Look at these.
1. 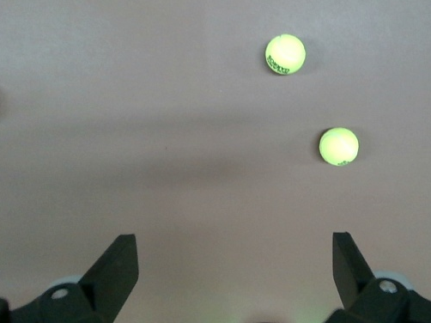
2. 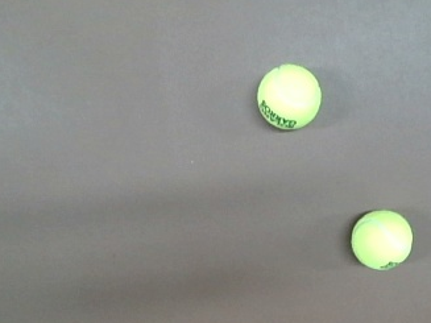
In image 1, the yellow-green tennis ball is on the right.
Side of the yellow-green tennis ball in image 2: right.
